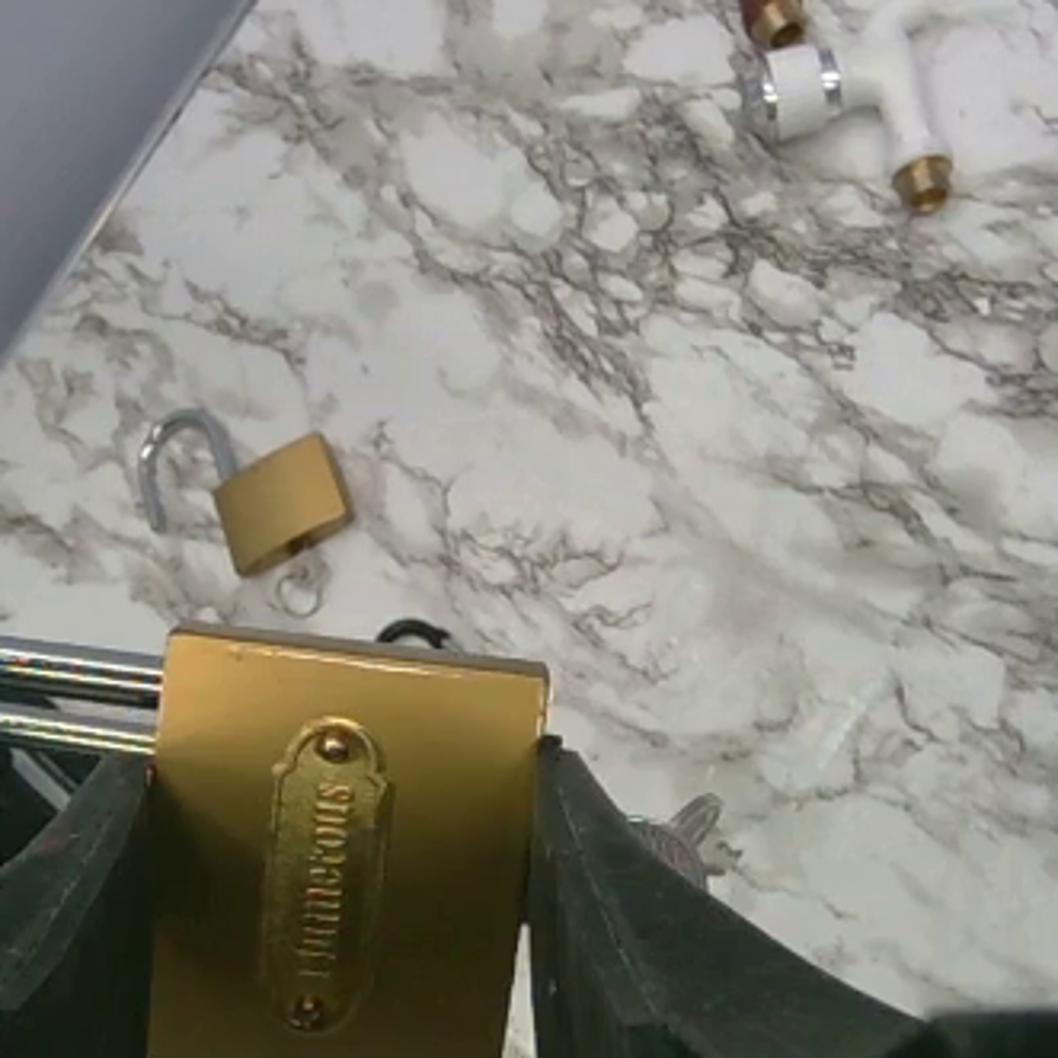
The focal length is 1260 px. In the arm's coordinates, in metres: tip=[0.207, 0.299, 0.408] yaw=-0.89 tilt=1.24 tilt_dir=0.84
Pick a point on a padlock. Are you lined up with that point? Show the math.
Padlock: pixel (343, 871)
Spot straight below the gripper: (356, 780)
Gap right in the image ≈ -0.001 m
Gap up in the image ≈ -0.011 m
Image right, in the arm's axes = (cos(yaw), sin(yaw)) = (cos(-0.89), sin(-0.89)) = (0.629, -0.777)
Image up, in the arm's axes = (-sin(yaw), cos(yaw)) = (0.777, 0.629)
Move = gap right × image right + gap up × image up = -0.001 × (0.629, -0.777) + (-0.011) × (0.777, 0.629) = (-0.009, -0.006) m
Goal = tip + move = (0.207, 0.299) + (-0.009, -0.006) = (0.198, 0.293) m
Distance to move = √((-0.009)² + (-0.006)²) = 0.011 m
Lined up (within 0.02 m)? 0.011 < 0.02, so yes
